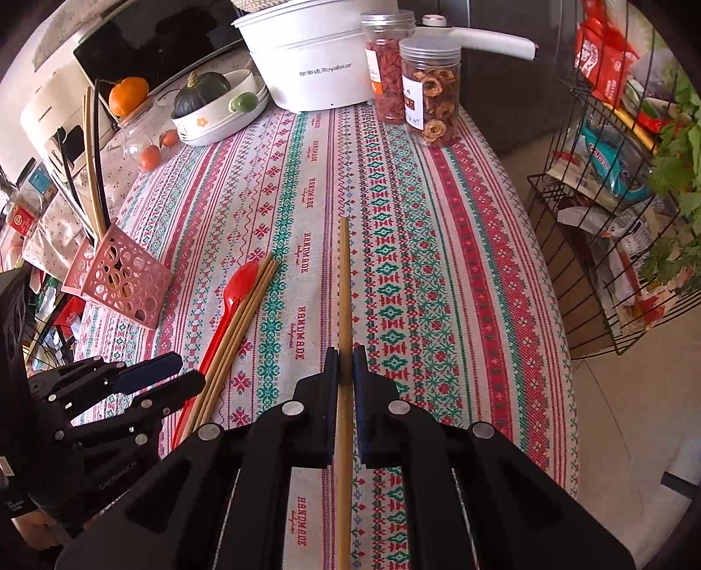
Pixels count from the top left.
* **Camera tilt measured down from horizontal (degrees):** 62
